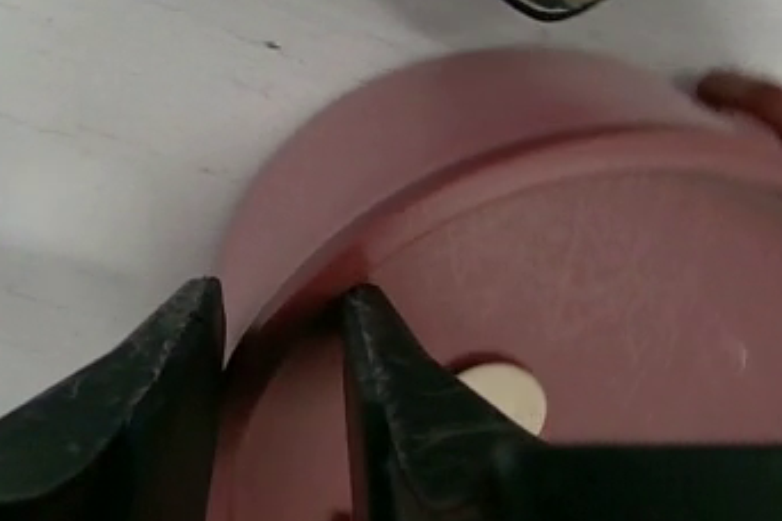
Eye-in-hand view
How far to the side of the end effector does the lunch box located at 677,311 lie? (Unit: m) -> right: 0.069 metres
